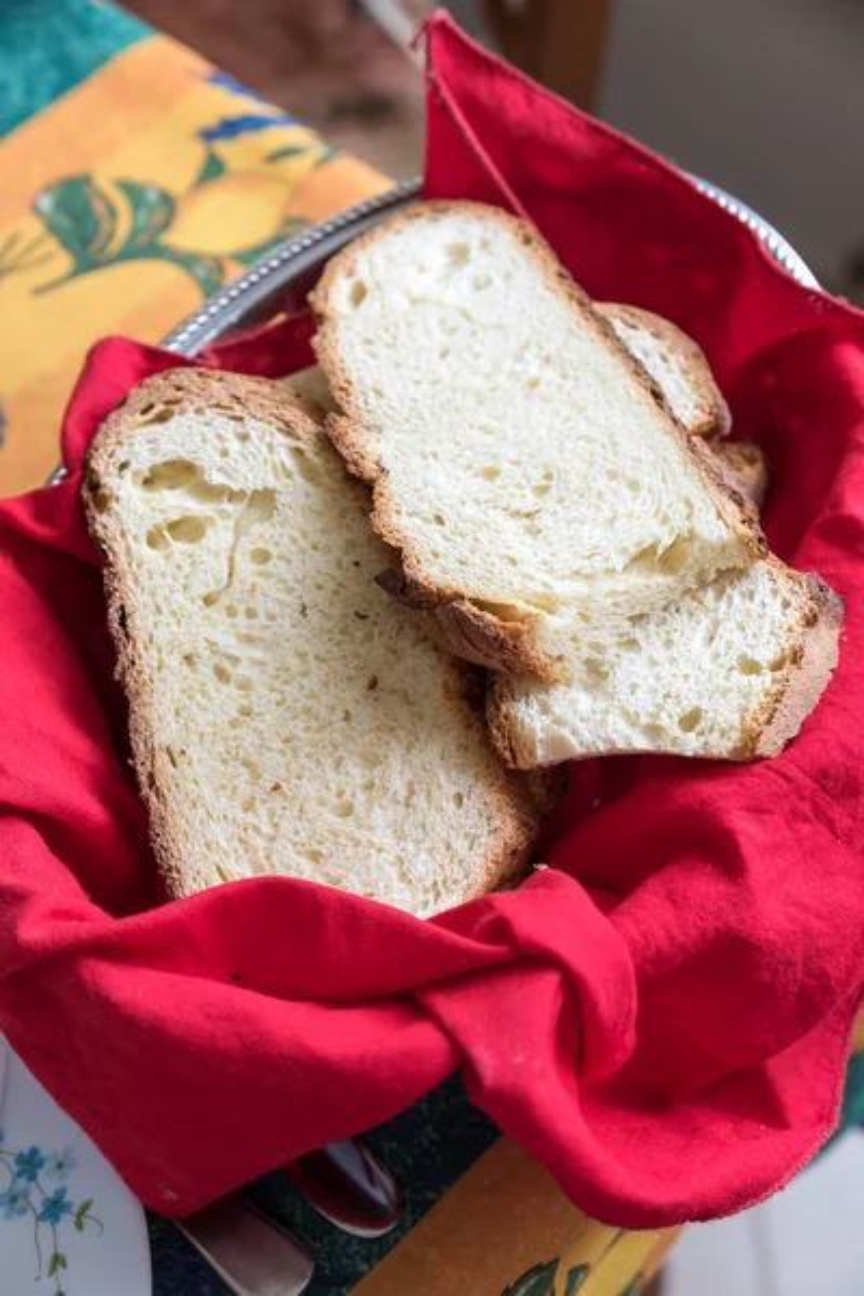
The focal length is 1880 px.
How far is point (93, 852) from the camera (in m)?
0.470
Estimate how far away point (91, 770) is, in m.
0.475
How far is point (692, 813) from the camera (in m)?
0.452
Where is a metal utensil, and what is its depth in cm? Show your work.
Pixel: (348, 1189)
Edges: (301, 1158), (398, 1219)
Size in pixels = sqrt((398 - 301)^2 + (1219 - 1158)^2) = 115 px
Actual size: about 2.8 cm
Distance from the camera = focal length * actual size / size in pixels = 1880 * 2.8 / 115 = 45.8 cm
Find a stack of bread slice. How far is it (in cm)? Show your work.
Pixel: (448, 573)
Edges: (130, 709), (739, 443)
Size in pixels = sqrt((739 - 130)^2 + (709 - 443)^2) = 665 px
Actual size: about 17.6 cm
Distance from the camera = focal length * actual size / size in pixels = 1880 * 17.6 / 665 = 49.8 cm
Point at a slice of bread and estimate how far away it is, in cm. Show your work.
Pixel: (284, 664)
Edges: (137, 387), (422, 914)
Size in pixels = sqrt((422 - 137)^2 + (914 - 387)^2) = 599 px
Actual size: about 15.8 cm
Distance from the camera = focal length * actual size / size in pixels = 1880 * 15.8 / 599 = 49.6 cm
